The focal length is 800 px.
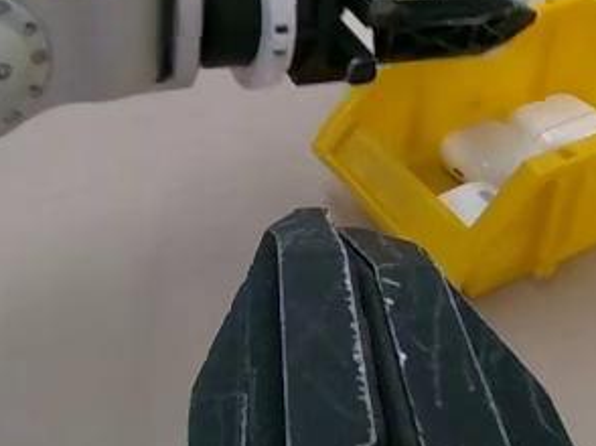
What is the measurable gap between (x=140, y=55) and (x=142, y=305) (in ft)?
0.388

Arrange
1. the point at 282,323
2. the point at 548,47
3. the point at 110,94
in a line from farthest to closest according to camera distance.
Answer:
the point at 548,47 > the point at 110,94 > the point at 282,323

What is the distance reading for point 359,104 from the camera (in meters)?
0.394

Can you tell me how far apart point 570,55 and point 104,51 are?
10.70 inches

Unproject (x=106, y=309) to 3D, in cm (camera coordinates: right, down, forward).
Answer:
(-8.6, 3.8, 36.0)

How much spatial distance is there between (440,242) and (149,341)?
0.430 feet

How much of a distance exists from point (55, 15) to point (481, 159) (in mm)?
223

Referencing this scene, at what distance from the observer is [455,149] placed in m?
0.413

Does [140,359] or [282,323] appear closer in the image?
[282,323]

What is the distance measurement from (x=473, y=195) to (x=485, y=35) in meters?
0.075

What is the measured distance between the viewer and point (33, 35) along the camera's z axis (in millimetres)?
264

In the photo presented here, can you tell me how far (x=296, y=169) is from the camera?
1.397 feet

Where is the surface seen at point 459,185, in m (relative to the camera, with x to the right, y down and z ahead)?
(0.083, -0.020, 0.417)

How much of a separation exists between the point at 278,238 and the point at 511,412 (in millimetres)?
29

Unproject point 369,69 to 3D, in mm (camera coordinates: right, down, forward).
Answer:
(30, -64, 333)

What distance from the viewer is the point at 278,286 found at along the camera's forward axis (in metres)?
0.074

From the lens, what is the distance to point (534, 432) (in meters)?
0.064

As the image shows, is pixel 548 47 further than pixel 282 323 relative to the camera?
Yes

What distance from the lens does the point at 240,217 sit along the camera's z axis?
0.399 metres

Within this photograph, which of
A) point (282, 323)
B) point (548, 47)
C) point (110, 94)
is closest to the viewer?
point (282, 323)

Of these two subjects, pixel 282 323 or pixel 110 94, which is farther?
pixel 110 94

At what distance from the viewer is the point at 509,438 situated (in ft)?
0.206

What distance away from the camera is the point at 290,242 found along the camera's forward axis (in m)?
0.081
